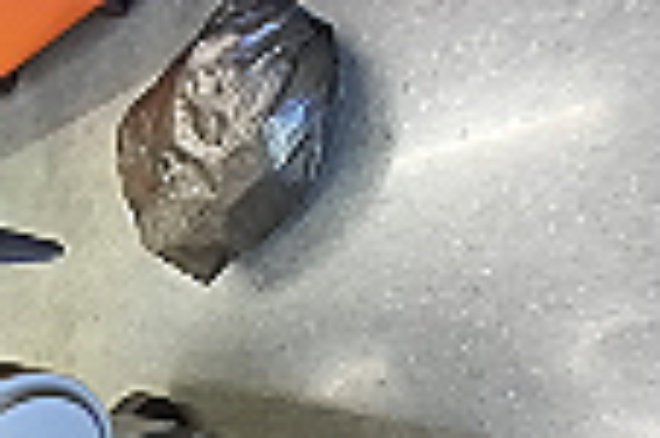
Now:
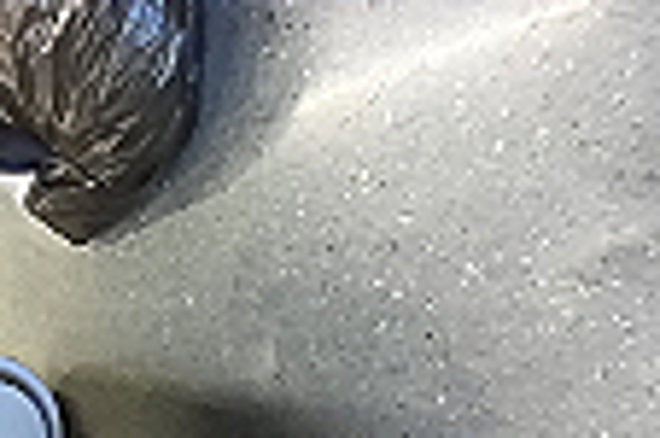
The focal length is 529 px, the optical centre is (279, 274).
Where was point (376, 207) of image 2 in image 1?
[465, 263]
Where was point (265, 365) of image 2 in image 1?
[372, 374]
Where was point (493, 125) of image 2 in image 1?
[547, 214]
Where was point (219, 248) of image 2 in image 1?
[338, 288]
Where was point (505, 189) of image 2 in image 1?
[555, 254]
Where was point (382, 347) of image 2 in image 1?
[466, 359]
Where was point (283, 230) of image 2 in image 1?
[392, 276]
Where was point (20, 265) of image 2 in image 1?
[153, 300]
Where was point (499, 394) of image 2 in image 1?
[553, 389]
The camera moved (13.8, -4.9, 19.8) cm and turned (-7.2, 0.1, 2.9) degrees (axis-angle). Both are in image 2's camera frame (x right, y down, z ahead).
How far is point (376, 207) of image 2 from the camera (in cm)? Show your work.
Match in image 1: (465, 263)
Lens distortion: small
With the camera's turn undone = (465, 263) rotated by (7.2, -0.1, -2.9) degrees = (464, 186)
Disparity in x = 464 - 376 = 88 px
Pixels from centre = 464 - 279 = 185 px
Depth = (focal length · move right - pixels from centre · move ahead) / disparity = (529 · 13.8 - 185 · 19.8) / 88 = (7300.2 - 3663) / 88 = 3637.2 / 88 = 41.3 cm
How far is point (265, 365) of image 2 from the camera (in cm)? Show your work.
Match in image 1: (372, 374)
Lens distortion: small
With the camera's turn undone = (372, 374) rotated by (7.2, -0.1, -2.9) degrees = (373, 302)
Disparity in x = 373 - 265 = 108 px
Pixels from centre = 373 - 279 = 94 px
Depth = (focal length · move right - pixels from centre · move ahead) / disparity = (529 · 13.8 - 94 · 19.8) / 108 = (7300.2 - 1861.2) / 108 = 5439 / 108 = 50.4 cm
